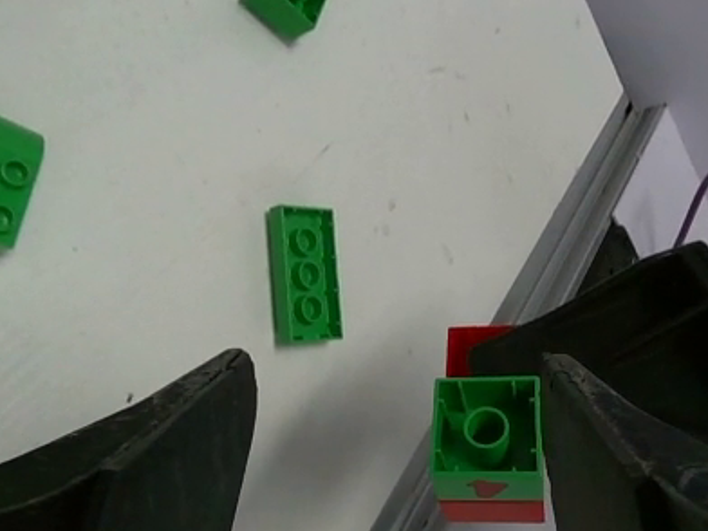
How far does the camera sit from the spot at column 582, row 400? Answer in a sentence. The camera sees the spot at column 582, row 400 at a depth of 108 millimeters.
From the camera, how far is the spot at column 35, row 262? Answer in a sentence. The spot at column 35, row 262 has a depth from the camera of 265 millimeters.
which of the spot at column 535, row 510 and the spot at column 513, row 268 does the camera see from farther away
Answer in a sentence. Of the two, the spot at column 535, row 510 and the spot at column 513, row 268, the farther is the spot at column 513, row 268.
Determine whether the spot at column 197, row 230 or the spot at column 73, row 448 is closer to the camera. Answer in a sentence. Comparing how far the spot at column 197, row 230 and the spot at column 73, row 448 are from the camera, the nearer is the spot at column 73, row 448.
How far from the camera would you say the spot at column 42, row 179 is? Answer in a sentence. Seen from the camera, the spot at column 42, row 179 lies at a depth of 271 millimeters.
What's the spatial distance between the spot at column 35, row 262 and the spot at column 535, row 510? Answer in a sentence. The actual distance between the spot at column 35, row 262 and the spot at column 535, row 510 is close to 193 millimeters.
Let me check the distance from the spot at column 42, row 179 to the spot at column 197, row 230. Answer in a sentence. distance from the spot at column 42, row 179 to the spot at column 197, row 230 is roughly 65 millimeters
